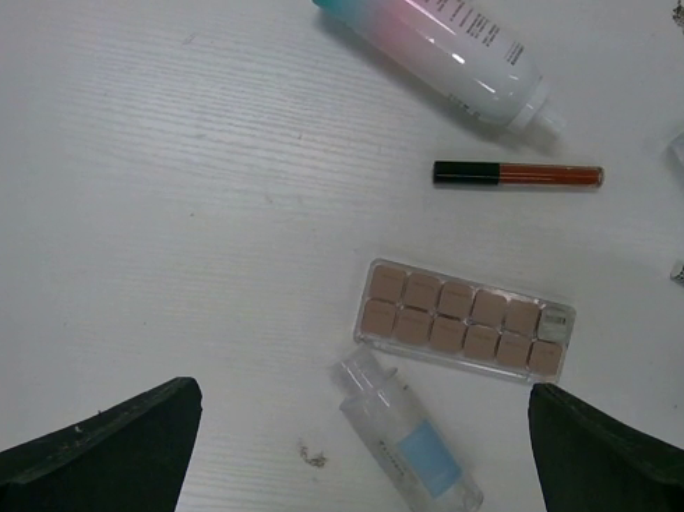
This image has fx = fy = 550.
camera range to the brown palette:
13 inches.
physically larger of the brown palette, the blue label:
The brown palette.
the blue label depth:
12 inches.
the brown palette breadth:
2 inches.
